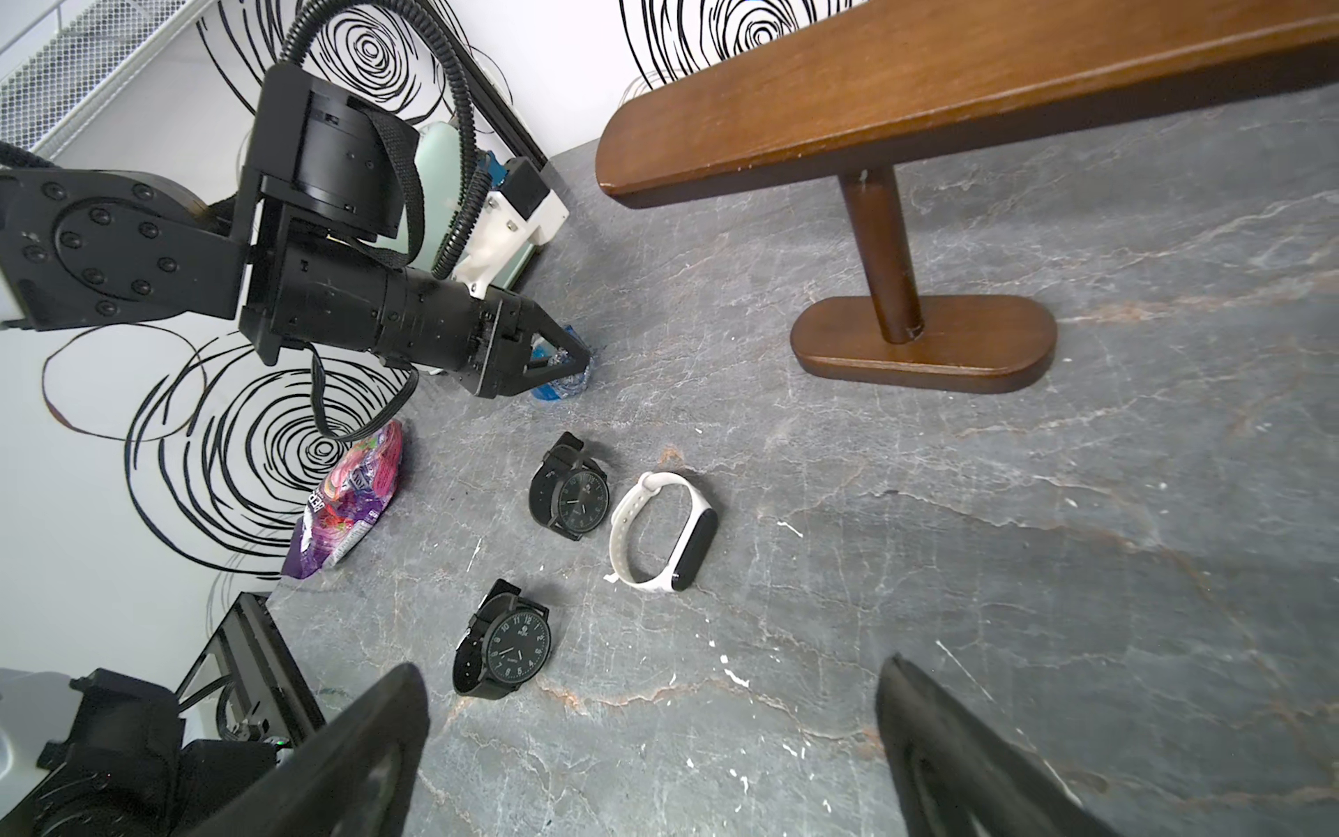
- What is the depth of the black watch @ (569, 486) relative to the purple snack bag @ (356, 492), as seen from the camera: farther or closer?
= closer
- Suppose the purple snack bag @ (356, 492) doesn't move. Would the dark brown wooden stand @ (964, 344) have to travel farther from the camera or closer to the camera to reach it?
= farther
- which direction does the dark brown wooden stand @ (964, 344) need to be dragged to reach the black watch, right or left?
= left
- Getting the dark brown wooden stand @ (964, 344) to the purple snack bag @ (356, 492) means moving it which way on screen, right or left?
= left
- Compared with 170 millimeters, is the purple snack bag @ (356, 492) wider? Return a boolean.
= False
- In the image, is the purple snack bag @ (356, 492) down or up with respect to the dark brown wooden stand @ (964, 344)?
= down
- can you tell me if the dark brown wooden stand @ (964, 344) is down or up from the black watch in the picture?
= up
